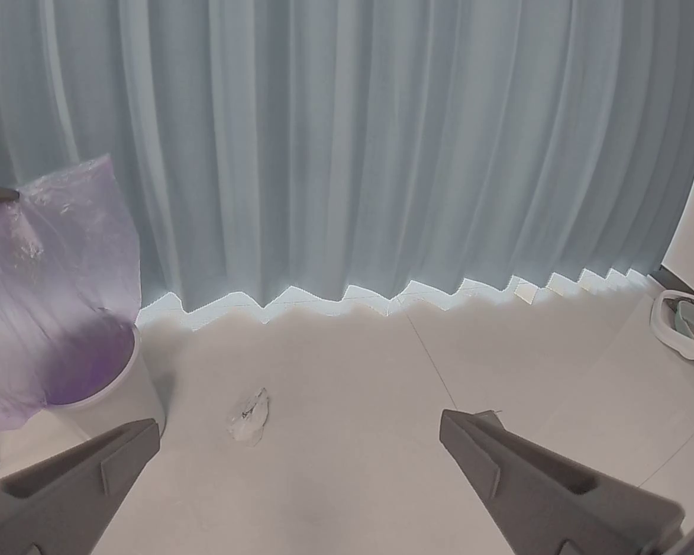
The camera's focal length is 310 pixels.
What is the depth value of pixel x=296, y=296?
0.940 metres.
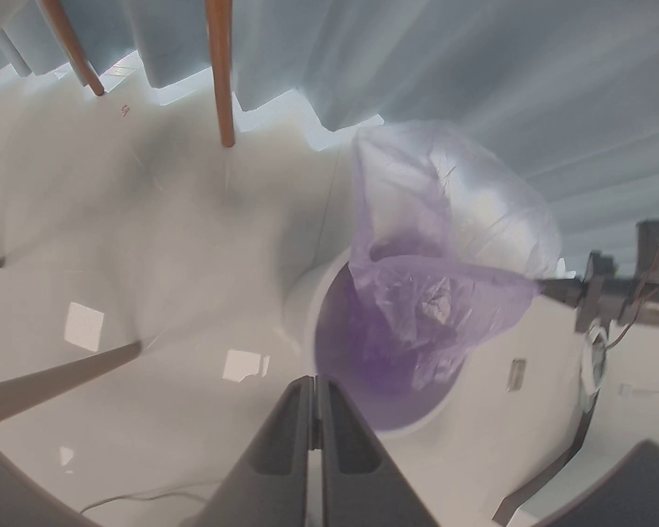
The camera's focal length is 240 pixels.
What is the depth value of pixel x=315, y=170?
0.477 metres.
